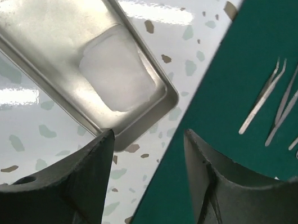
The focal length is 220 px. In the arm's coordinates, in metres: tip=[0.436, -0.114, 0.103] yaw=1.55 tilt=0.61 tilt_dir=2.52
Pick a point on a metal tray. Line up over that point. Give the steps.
Metal tray: pixel (169, 99)
Spot straight below the gripper: (123, 95)
Offset right in the picture ≈ 0.052 m
Offset up in the picture ≈ -0.014 m
Picture right, in the arm's axes = (cos(yaw), sin(yaw)) = (cos(1.55), sin(1.55)) = (0.021, 1.000)
Picture up, in the arm's axes = (-sin(yaw), cos(yaw)) = (-1.000, 0.021)
Move = offset right * picture right + offset up * picture up = 0.052 * (0.021, 1.000) + (-0.014) * (-1.000, 0.021) = (0.015, 0.052) m
Target = tip + move = (0.436, -0.114) + (0.015, 0.052) = (0.451, -0.062) m
Length of the move = sqrt(0.015^2 + 0.052^2) = 0.054 m
Lined up already (within 0.02 m)? 0.054 >= 0.02, so no
